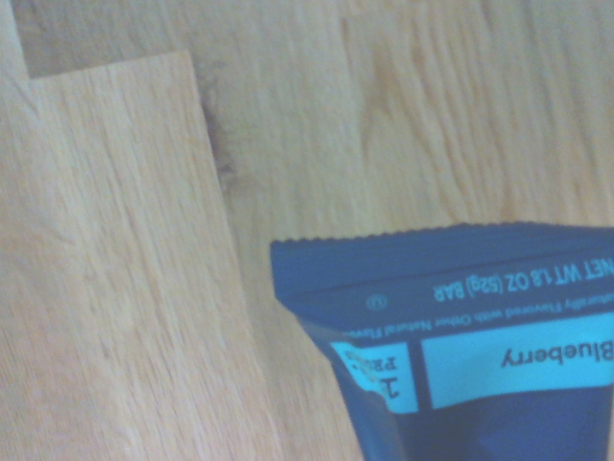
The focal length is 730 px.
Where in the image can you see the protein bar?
[472, 389]

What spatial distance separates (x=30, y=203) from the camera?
0.240 m

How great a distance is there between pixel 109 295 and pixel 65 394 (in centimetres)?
3.7

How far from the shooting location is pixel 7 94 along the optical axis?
0.235 m

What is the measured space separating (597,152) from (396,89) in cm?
7.6

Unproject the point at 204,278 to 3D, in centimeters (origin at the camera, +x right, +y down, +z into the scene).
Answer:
(-3.5, 1.6, 25.0)

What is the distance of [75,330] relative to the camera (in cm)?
24.8

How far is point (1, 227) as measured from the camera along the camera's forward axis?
0.790 feet

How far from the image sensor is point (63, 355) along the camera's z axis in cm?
24.9

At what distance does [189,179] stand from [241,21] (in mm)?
54

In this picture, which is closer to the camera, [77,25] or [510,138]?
[77,25]

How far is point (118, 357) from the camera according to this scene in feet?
0.824

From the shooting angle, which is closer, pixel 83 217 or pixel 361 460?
pixel 83 217

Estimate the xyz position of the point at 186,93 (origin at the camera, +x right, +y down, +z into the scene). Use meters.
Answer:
(-0.039, -0.045, 0.239)

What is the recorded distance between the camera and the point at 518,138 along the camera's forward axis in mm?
255

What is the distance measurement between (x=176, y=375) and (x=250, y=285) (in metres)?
0.040

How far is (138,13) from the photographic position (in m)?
0.234
